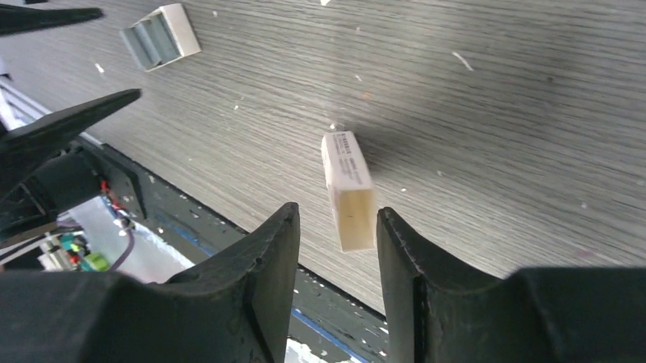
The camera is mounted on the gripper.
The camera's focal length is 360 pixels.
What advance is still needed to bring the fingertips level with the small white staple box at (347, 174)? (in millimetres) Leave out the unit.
13
